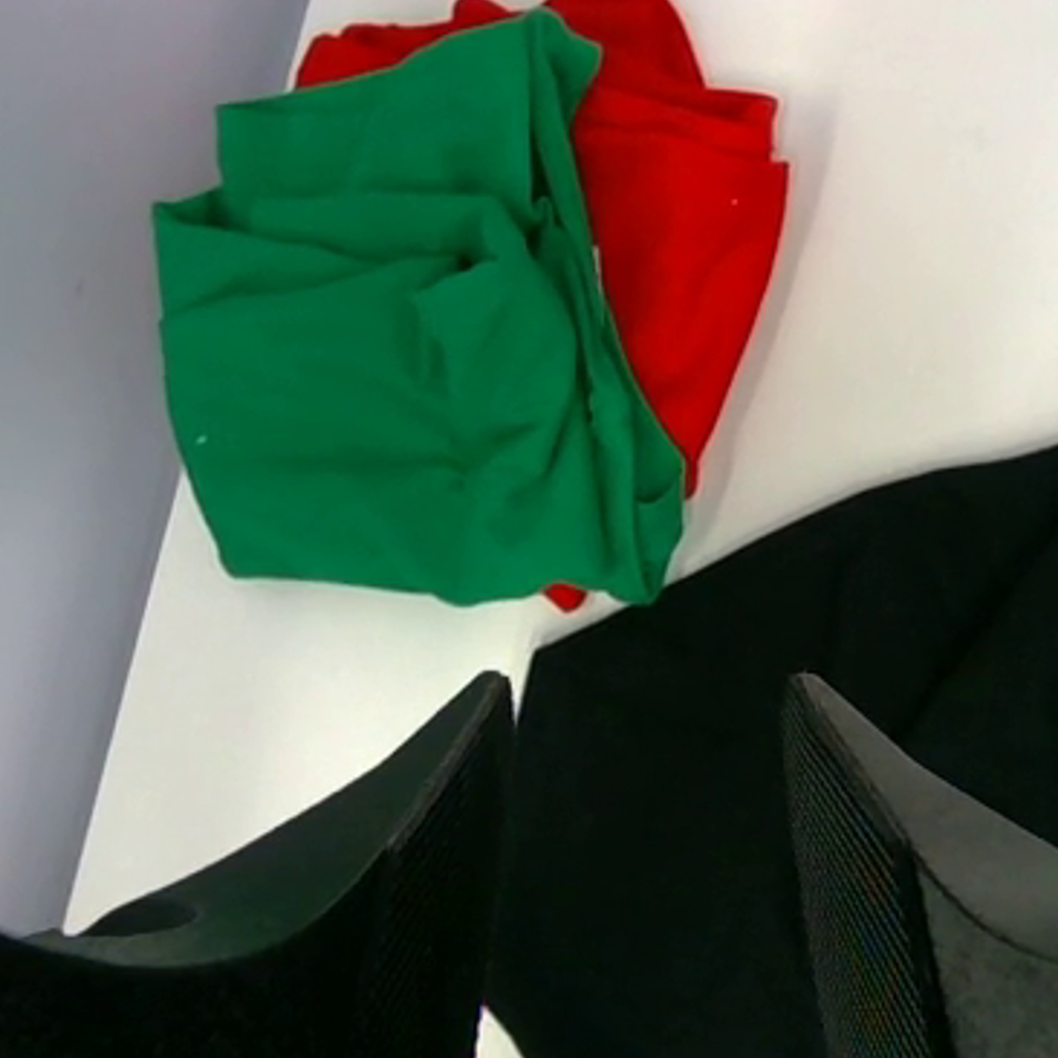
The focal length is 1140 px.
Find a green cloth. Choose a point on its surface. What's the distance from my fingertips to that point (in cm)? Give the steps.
Where the fingertips would meet: at (644, 706), depth ≈ 14.9 cm
Green cloth: at (409, 409), depth ≈ 45.8 cm
Ahead = object depth - fingertip depth = 45.8 - 14.9 = 30.9 cm
Right of the fingertips ≈ -10.2 cm
Down from the fingertips ≈ -8.2 cm
Straight-line distance = √(ahead² + right² + down²) = √(30.9² + (-10.2)² + (-8.2)²) = 33.6 cm
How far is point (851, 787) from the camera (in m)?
0.107
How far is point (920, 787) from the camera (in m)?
0.107
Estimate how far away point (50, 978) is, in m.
0.043
